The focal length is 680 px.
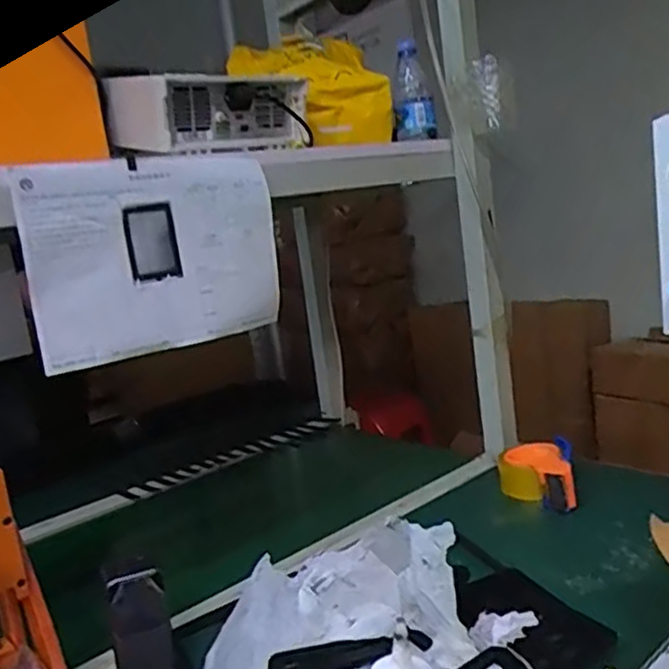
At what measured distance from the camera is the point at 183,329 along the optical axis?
0.773 m

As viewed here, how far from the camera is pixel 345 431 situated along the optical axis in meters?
1.481

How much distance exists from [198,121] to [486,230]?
1.585ft

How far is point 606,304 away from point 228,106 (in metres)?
1.853

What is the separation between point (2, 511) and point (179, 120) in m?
0.464

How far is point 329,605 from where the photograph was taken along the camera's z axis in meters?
0.621

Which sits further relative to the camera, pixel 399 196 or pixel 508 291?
pixel 399 196

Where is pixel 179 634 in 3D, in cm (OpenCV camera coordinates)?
(-17.4, 33.7, 76.2)

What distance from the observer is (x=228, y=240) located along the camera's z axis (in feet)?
2.624

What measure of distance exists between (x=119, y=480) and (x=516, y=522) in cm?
89.4

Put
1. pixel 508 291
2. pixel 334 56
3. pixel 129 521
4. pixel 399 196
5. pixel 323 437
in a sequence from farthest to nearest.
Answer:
1. pixel 399 196
2. pixel 508 291
3. pixel 323 437
4. pixel 129 521
5. pixel 334 56

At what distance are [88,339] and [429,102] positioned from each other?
2.080ft

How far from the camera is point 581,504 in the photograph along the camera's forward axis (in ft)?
3.006

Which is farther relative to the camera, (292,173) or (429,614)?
(292,173)

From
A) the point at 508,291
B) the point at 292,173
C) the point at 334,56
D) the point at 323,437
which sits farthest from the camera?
the point at 508,291

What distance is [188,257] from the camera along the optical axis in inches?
30.10

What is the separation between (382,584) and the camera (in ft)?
2.003

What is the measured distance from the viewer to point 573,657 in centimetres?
59.9

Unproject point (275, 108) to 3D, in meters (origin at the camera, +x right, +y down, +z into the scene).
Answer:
(-0.077, -0.292, 0.877)

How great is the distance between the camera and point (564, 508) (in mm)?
909

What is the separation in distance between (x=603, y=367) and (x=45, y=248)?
6.031 feet

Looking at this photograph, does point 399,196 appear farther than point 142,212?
Yes

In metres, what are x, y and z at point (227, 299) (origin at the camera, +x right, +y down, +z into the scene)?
(-0.127, -0.042, 0.809)
